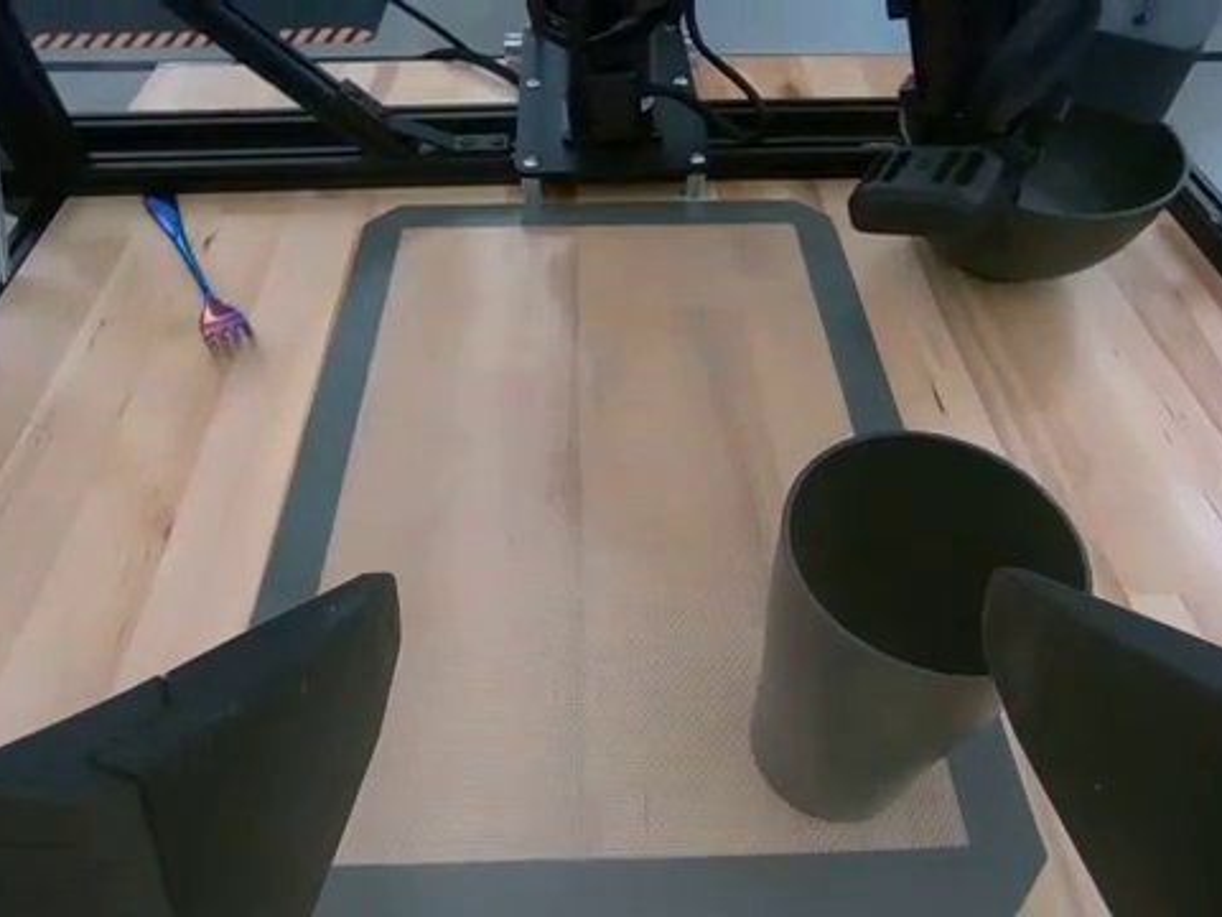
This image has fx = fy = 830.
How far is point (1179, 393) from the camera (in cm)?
42.7
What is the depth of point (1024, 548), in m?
0.227
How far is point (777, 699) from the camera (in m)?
0.256
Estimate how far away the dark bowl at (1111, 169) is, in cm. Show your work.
Physical span ≈ 13.1 cm
Edge pixels: (986, 278), (1160, 125)
Span in the image = √((1160 − 986)² + (278 − 125)²) = 232 px
Depth = focal length × physical span / span in the image = 830 × 13.1 / 232 = 46.9 cm
